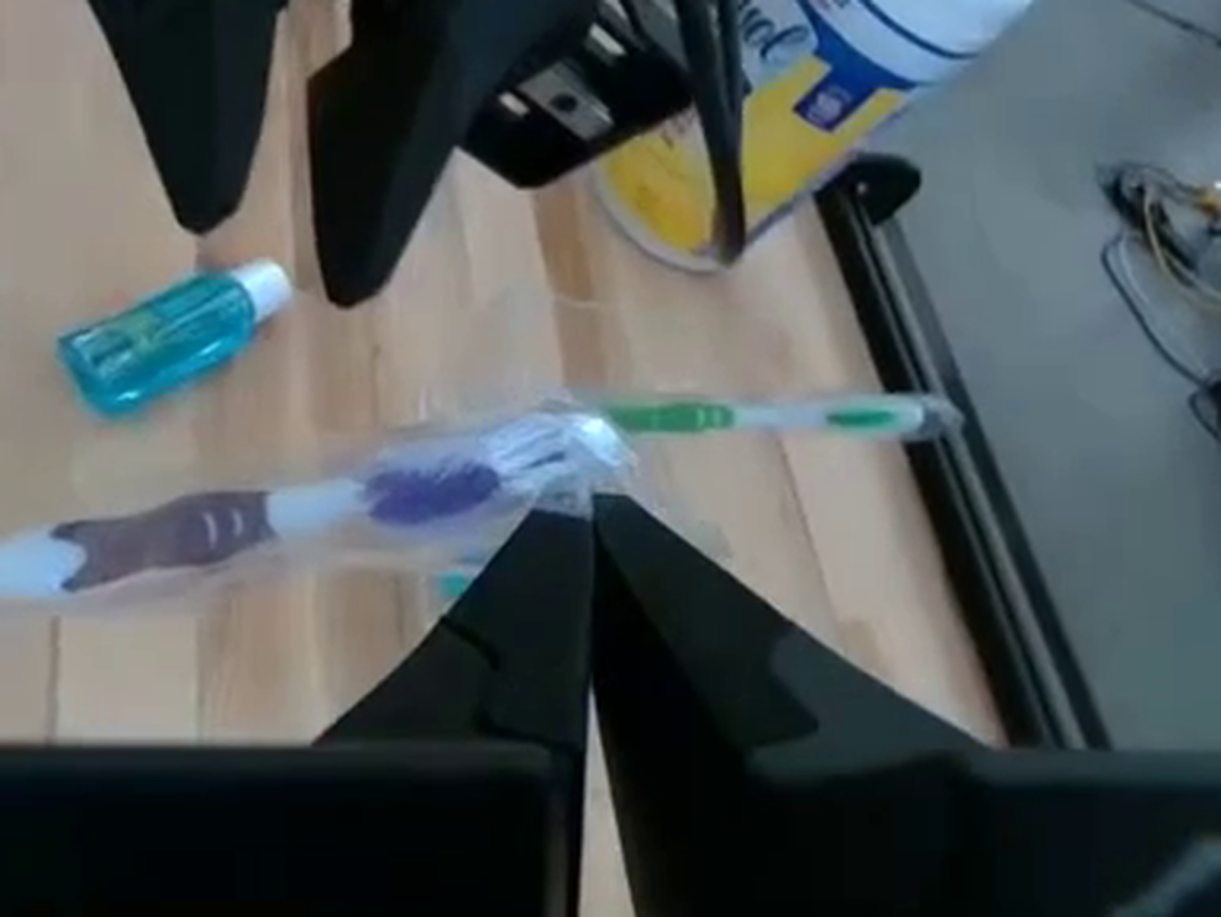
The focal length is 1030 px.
Figure out the length of the small teal toothpaste tube.
Roughly 3.6 inches

How wide must the gripper open to fit around the small teal toothpaste tube?
Roughly 1.3 inches

